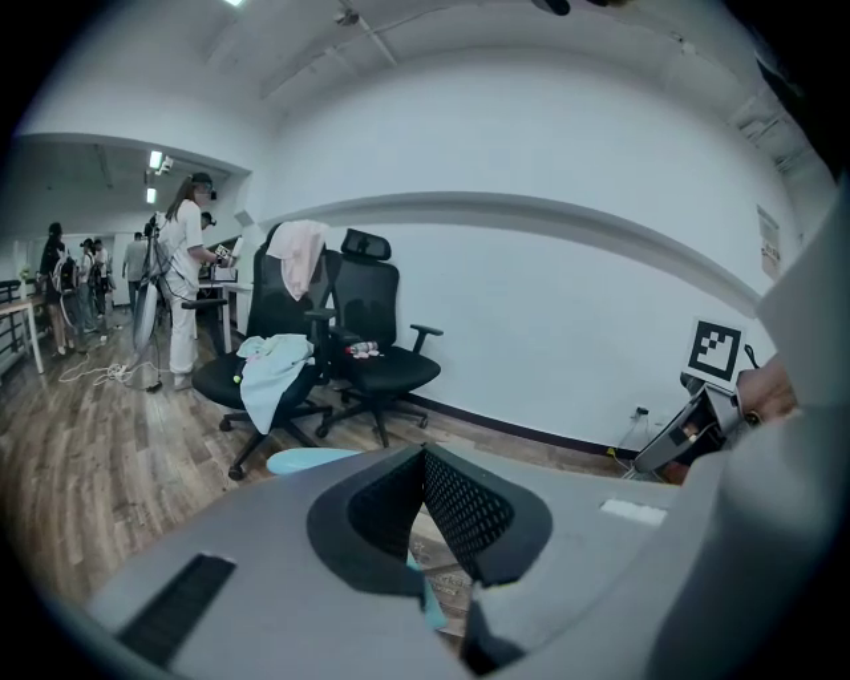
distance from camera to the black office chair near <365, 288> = 1214 mm.
